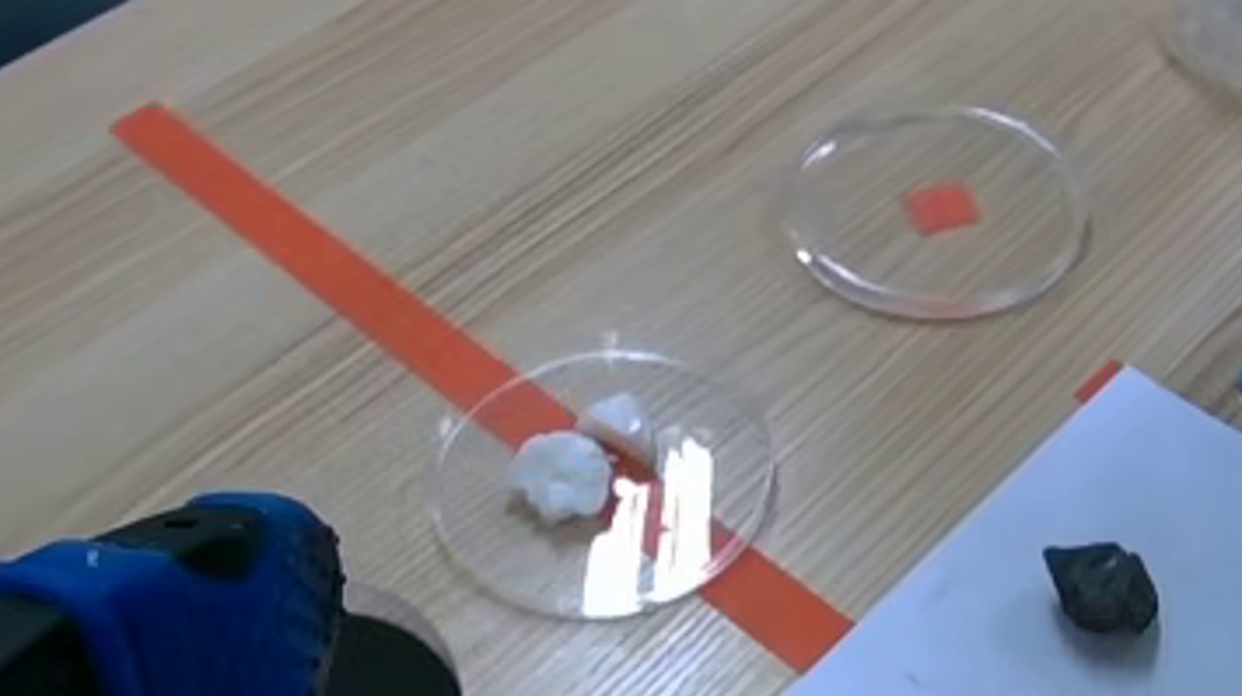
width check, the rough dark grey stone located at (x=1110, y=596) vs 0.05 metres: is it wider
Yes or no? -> No.
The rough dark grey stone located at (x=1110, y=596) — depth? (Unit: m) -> 0.322 metres.
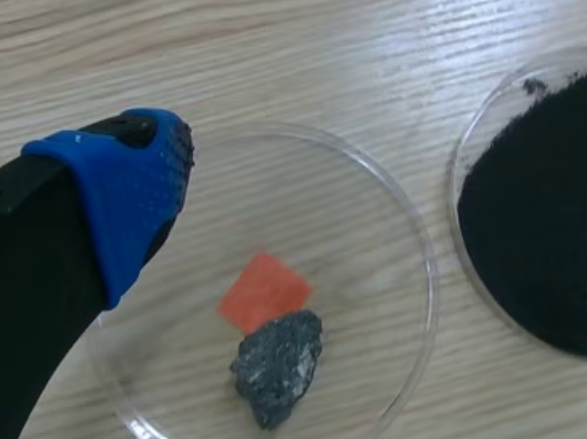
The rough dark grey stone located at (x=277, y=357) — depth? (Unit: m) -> 0.171 metres.
